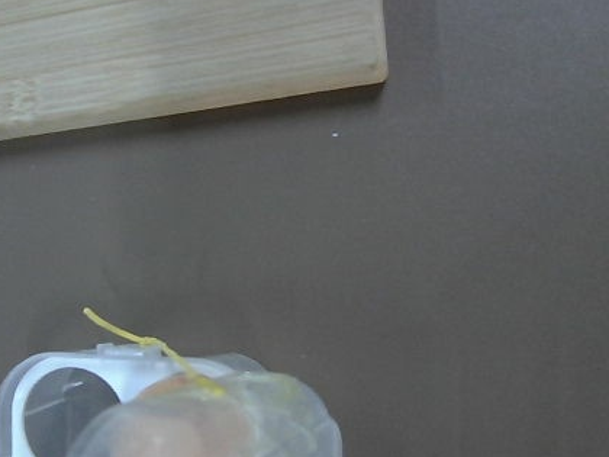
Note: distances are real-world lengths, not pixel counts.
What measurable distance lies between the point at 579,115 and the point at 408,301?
8.6 centimetres

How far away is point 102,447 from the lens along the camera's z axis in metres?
0.194

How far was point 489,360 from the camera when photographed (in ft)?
0.771

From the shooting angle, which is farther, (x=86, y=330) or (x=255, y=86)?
(x=86, y=330)

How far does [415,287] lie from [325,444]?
0.065 m

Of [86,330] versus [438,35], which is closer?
[438,35]

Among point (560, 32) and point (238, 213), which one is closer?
point (560, 32)

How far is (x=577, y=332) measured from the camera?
0.229m

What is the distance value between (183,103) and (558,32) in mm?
136

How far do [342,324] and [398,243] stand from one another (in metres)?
0.036

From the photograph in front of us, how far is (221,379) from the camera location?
0.704 feet

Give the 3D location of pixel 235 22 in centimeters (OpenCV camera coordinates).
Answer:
(-2.5, -7.5, 24.7)

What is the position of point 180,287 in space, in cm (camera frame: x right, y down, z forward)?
(-4.9, 2.4, 26.4)

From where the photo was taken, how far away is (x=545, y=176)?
23.5 cm

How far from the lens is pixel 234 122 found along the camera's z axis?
0.860 ft

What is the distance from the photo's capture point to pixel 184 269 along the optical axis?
26.4cm

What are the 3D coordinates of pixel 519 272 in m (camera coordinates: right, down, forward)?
(0.075, 0.015, 0.235)

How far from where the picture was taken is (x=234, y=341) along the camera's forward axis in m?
0.257

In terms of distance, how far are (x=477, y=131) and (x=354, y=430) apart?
0.117 metres

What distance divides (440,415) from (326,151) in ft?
0.343

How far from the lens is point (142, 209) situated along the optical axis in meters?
0.269
